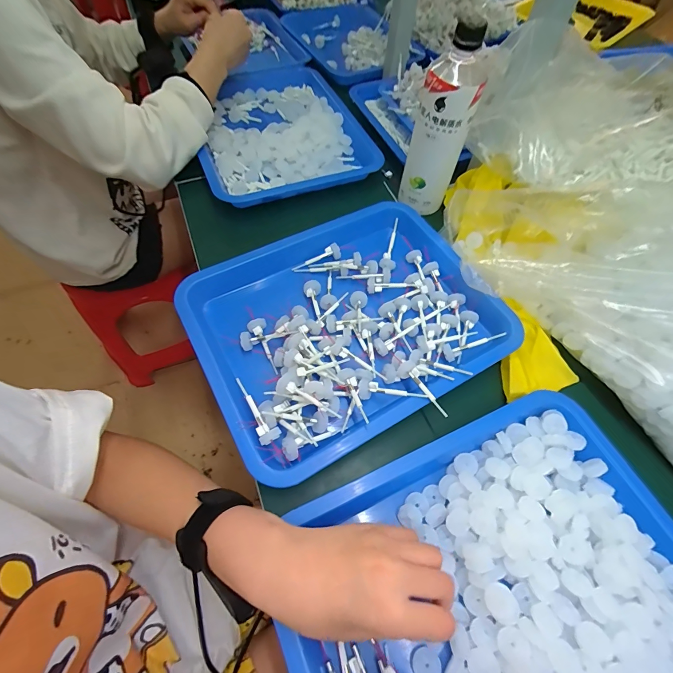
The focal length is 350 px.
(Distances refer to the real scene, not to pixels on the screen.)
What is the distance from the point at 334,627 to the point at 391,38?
85.2cm

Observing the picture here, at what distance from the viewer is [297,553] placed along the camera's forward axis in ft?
0.806

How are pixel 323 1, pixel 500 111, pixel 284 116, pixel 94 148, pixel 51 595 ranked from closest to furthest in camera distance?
pixel 51 595, pixel 500 111, pixel 94 148, pixel 284 116, pixel 323 1

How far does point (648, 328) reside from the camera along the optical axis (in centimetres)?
36.6

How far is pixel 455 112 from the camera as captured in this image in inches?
15.55

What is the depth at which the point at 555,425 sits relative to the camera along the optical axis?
1.107 feet

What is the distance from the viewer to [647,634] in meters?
0.255

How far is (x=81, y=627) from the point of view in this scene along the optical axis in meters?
0.260

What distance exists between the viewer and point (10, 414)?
0.827 ft

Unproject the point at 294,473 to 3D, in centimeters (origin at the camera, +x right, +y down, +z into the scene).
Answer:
(-3.7, 11.9, 30.2)

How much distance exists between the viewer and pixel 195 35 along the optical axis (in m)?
0.681

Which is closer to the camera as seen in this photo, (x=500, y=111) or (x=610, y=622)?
(x=610, y=622)

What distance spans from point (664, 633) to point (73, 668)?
0.438 meters

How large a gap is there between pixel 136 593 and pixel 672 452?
20.81 inches

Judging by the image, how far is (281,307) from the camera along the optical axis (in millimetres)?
445

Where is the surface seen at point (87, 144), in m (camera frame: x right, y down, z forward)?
(-0.325, -0.250, 0.453)

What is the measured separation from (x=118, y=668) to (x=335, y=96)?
0.837 metres

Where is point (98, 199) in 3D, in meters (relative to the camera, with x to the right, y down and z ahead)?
(-0.440, -0.254, 0.641)

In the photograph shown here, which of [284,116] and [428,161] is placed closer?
[428,161]

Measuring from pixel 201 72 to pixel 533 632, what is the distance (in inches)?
29.72

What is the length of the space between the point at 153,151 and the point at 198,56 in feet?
0.580

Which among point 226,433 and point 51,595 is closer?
point 51,595

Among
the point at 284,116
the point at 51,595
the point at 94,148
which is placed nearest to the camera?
the point at 51,595
